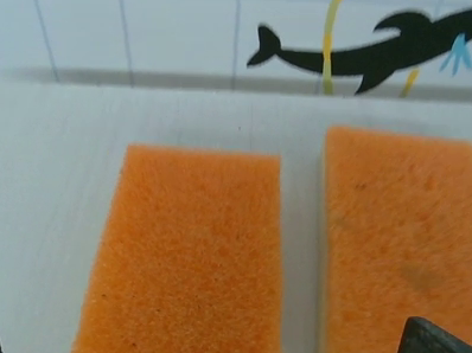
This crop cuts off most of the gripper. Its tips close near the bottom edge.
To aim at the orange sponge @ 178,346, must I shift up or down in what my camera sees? down
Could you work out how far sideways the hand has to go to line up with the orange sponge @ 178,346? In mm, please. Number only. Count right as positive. -6
